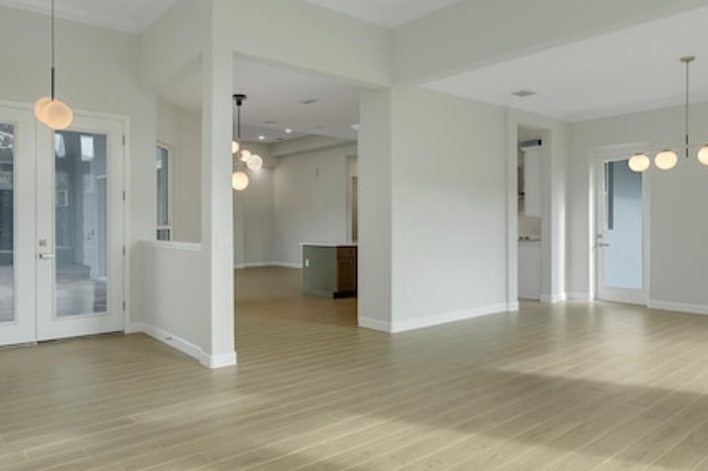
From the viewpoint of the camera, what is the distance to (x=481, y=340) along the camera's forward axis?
5.75 metres

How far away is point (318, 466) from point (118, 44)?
16.2 ft

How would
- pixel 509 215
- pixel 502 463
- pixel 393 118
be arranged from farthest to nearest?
pixel 509 215 > pixel 393 118 > pixel 502 463

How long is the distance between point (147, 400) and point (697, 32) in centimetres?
595

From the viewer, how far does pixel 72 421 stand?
3071 mm

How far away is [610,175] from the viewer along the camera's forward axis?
8.91m

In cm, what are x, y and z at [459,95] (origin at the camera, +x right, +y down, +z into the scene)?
(136, -184, 700)

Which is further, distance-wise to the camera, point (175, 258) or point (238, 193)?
point (238, 193)

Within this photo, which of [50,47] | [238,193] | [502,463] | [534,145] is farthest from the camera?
[238,193]

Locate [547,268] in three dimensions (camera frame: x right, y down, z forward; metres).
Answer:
(3.11, 0.54, 8.82)

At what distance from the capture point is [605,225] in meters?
8.94

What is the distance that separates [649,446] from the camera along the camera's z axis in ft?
10.1

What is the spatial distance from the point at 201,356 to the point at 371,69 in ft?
11.4

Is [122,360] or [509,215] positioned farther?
[509,215]

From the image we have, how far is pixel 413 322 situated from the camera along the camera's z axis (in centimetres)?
628

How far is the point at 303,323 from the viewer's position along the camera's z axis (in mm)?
6496

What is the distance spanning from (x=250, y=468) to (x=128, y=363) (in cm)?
231

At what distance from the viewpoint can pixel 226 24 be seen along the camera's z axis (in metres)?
4.32

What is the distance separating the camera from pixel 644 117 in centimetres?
836

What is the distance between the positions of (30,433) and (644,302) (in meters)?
8.46

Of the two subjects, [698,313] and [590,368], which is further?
[698,313]

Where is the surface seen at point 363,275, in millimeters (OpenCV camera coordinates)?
(89, 484, 6329)

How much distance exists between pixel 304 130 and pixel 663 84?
603cm
